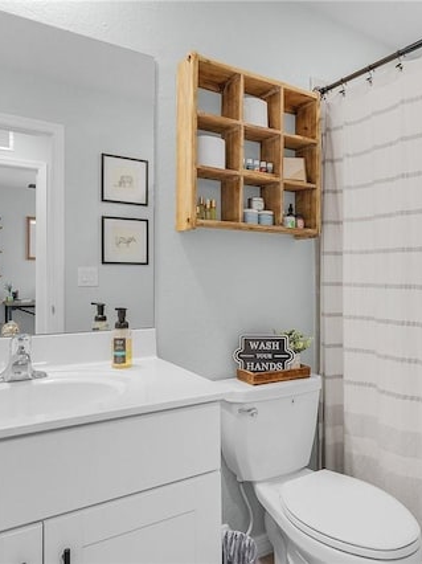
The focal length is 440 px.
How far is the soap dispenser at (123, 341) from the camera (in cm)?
146.7
